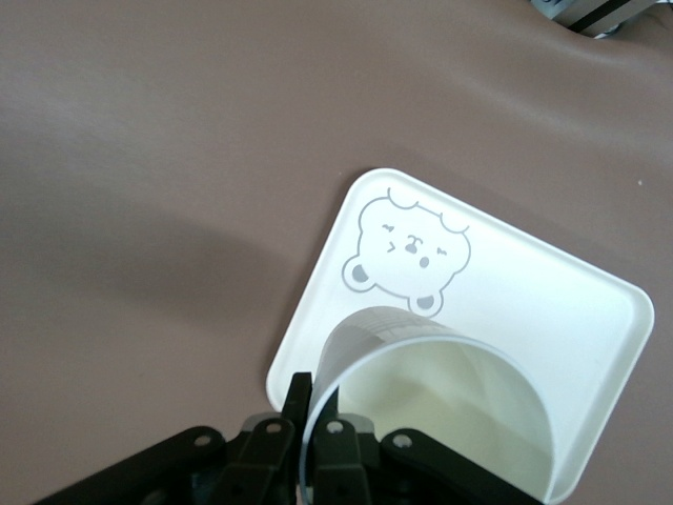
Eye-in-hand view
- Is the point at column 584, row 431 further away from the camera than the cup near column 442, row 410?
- Yes
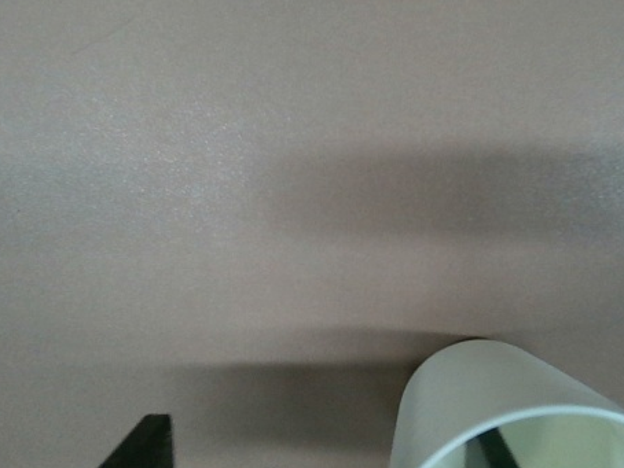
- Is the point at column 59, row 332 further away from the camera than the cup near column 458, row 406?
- Yes
